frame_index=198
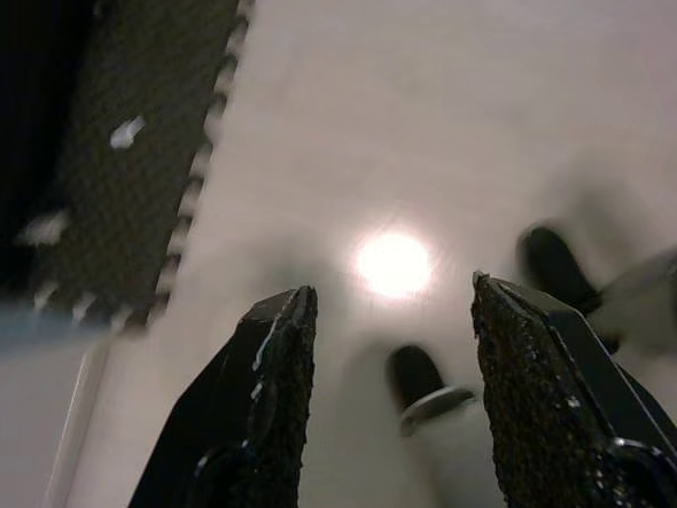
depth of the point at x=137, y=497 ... 5.7 centimeters.
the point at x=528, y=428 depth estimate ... 7.4 centimeters.
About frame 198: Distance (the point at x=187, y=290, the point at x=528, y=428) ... 63.4 centimeters.
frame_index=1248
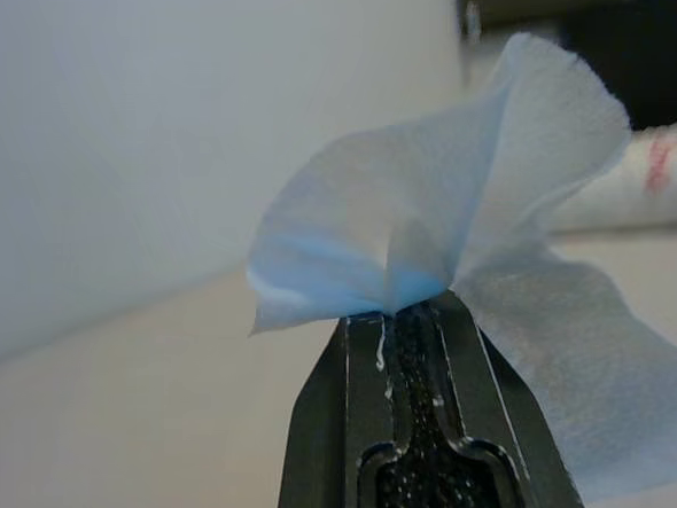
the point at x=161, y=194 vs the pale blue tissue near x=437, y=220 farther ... The point at x=161, y=194.
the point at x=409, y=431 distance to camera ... 6.3 centimeters.
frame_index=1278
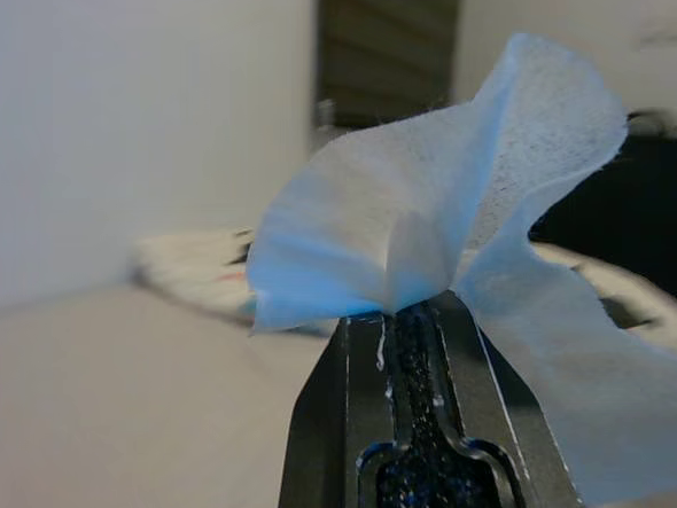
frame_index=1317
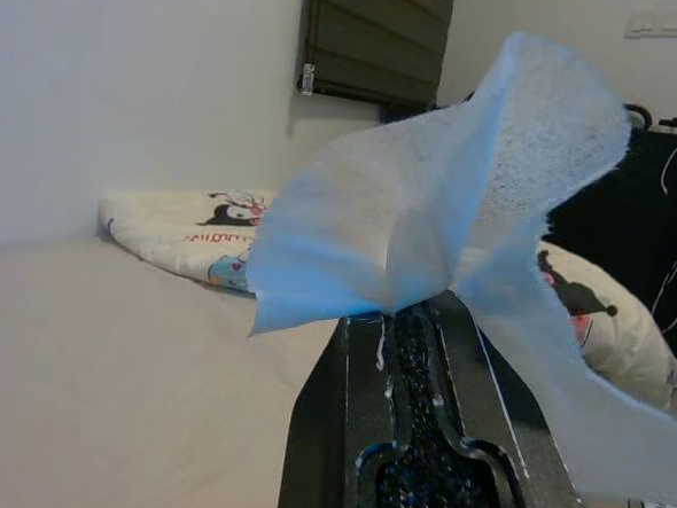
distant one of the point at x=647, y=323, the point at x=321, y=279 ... The point at x=647, y=323.
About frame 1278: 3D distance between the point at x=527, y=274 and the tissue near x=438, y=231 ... 1.9 centimeters.
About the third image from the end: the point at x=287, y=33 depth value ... 87.9 centimeters.
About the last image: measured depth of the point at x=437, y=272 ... 8.8 centimeters.
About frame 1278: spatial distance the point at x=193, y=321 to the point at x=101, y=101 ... 44.4 centimeters.
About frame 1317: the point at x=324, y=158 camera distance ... 10.0 centimeters.
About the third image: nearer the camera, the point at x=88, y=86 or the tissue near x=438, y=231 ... The tissue near x=438, y=231.
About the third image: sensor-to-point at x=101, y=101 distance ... 86.3 centimeters.
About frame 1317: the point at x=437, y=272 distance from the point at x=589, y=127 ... 3.5 centimeters.
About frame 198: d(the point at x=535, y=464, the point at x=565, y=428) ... 1.3 centimeters.
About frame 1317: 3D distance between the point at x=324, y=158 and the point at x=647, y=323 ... 84.8 centimeters.
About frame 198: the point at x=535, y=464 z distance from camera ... 7.2 centimeters.
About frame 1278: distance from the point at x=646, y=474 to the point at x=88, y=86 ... 97.8 centimeters.
